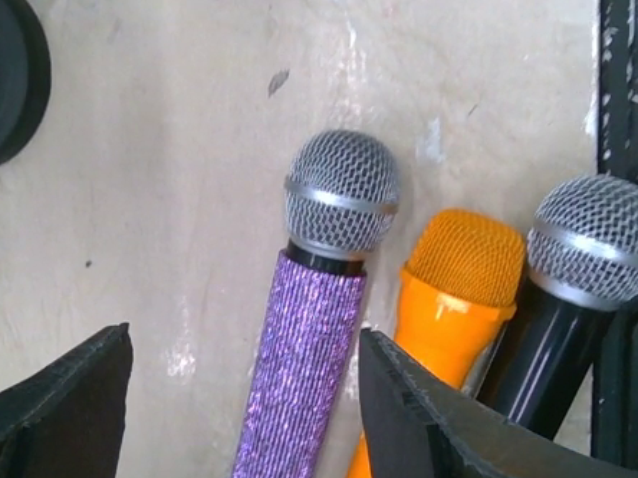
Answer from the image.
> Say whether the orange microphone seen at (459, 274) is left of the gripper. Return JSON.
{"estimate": false}
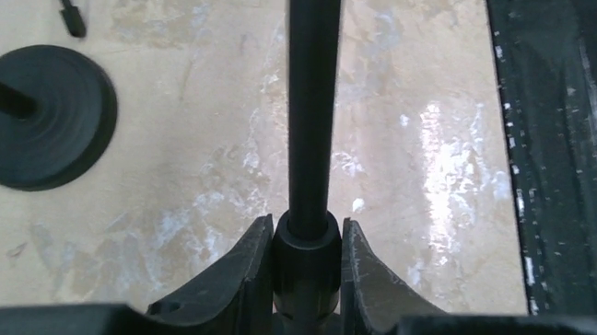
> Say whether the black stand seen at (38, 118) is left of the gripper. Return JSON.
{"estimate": true}
